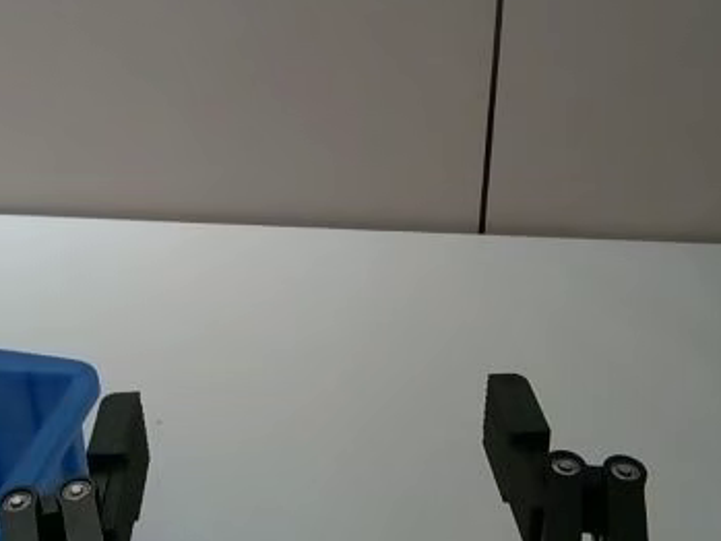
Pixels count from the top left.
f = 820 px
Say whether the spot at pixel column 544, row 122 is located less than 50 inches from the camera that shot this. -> Yes
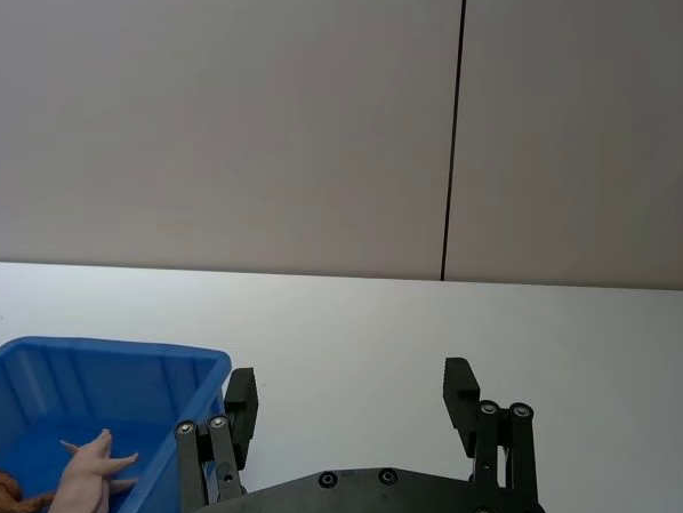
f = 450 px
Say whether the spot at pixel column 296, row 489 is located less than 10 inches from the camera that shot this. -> Yes
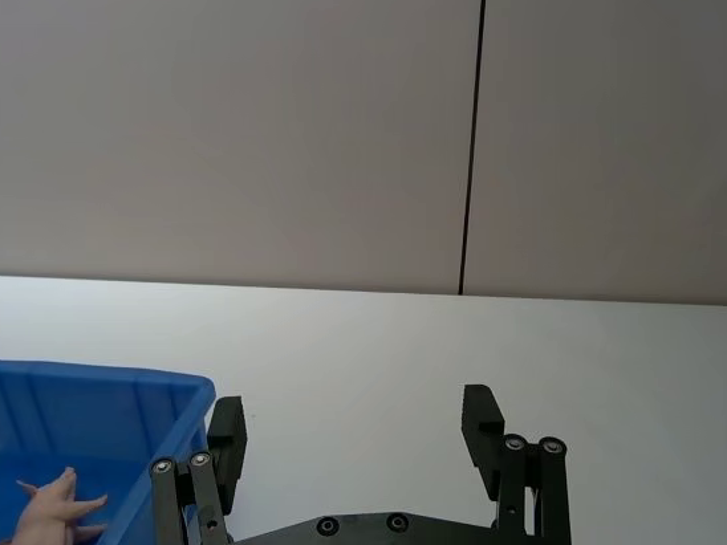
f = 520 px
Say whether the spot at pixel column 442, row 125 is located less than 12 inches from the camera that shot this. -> No
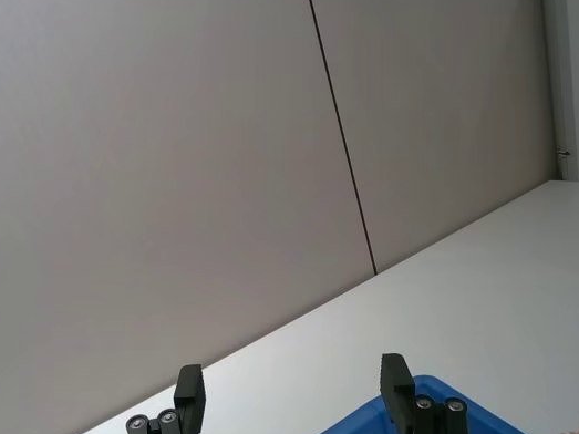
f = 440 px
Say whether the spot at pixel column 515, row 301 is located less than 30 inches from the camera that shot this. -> Yes
